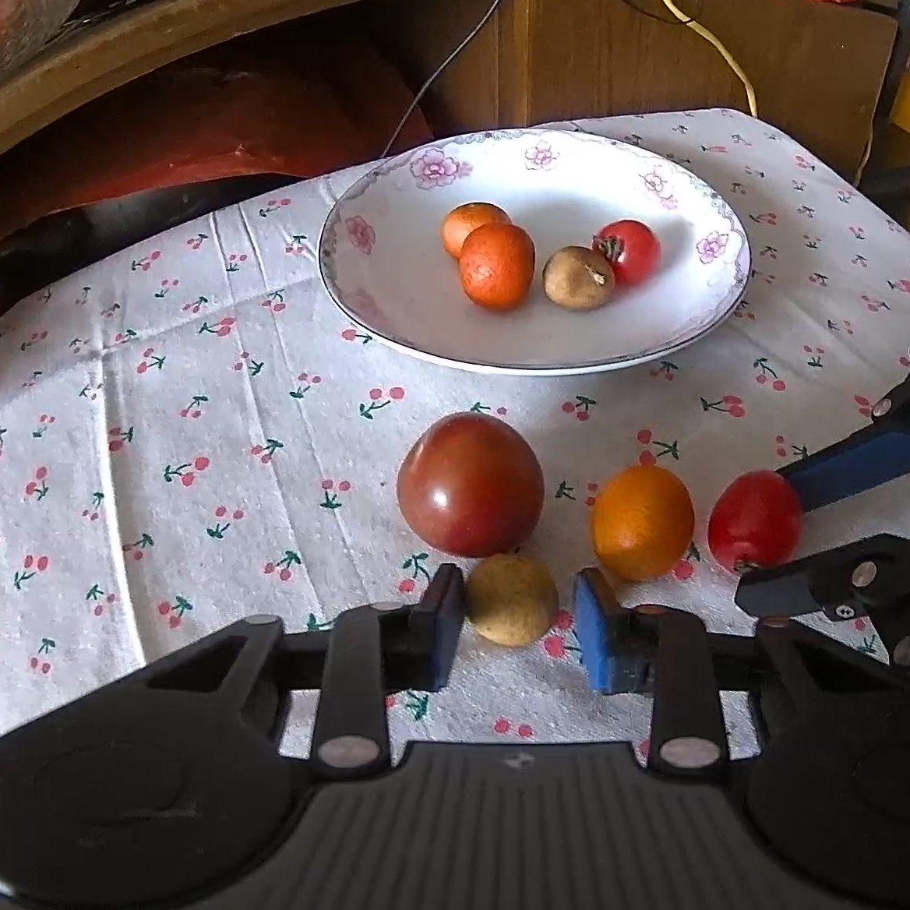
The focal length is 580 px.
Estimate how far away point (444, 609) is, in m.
0.12
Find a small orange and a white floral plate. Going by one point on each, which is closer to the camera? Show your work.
Small orange: pixel (641, 514), depth ≈ 16.0 cm
White floral plate: pixel (559, 183), depth ≈ 28.6 cm
Depths: 16.0 < 28.6
Closer: small orange
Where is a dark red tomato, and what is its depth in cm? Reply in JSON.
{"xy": [629, 243], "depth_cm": 22.8}
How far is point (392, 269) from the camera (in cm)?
24.6
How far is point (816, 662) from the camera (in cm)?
8.2
